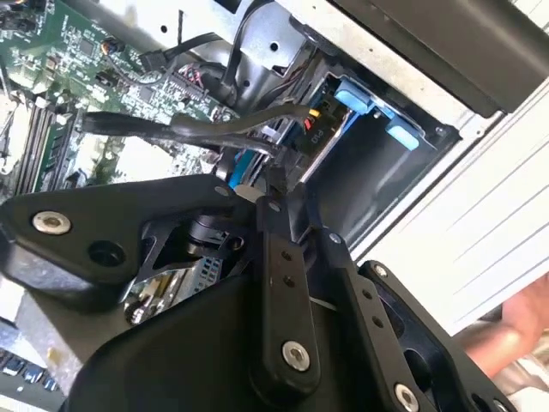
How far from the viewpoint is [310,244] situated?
0.119 metres

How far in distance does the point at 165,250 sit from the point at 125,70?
25.4 cm

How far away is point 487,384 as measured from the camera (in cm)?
8.2

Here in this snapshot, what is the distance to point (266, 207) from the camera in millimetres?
114

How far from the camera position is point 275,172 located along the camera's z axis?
0.142 metres

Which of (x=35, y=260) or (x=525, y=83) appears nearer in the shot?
(x=35, y=260)

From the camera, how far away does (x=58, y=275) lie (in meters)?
0.062

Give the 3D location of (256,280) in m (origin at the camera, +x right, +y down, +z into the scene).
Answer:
(-0.004, 0.019, 0.085)

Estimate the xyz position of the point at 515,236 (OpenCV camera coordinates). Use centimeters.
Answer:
(26.4, 3.4, 36.6)

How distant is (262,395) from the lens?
60 mm

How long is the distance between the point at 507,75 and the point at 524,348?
1.940 ft

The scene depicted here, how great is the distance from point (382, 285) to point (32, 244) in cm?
9.3

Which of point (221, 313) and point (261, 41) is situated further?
point (261, 41)

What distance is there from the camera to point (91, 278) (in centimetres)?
6.2

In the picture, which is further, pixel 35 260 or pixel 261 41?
pixel 261 41

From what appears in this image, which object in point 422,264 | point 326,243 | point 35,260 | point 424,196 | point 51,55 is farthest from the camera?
point 422,264

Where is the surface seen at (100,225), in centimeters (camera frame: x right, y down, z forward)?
(-3.7, 0.4, 7.3)

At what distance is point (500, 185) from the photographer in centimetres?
33.7

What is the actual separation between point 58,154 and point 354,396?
14.15 inches

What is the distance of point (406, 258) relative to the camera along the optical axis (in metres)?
0.395

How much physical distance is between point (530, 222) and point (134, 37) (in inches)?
16.95

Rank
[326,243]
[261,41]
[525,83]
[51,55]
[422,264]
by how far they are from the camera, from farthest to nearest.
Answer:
[422,264] > [51,55] > [261,41] > [525,83] > [326,243]

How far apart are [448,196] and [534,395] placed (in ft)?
1.423
